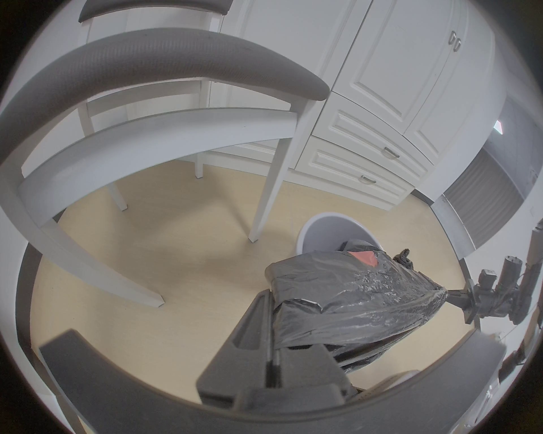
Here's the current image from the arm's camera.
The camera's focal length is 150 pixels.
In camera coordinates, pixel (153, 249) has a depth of thirty-six centimetres.
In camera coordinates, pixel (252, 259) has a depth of forty-three centimetres.
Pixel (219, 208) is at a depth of fifty-one centimetres.
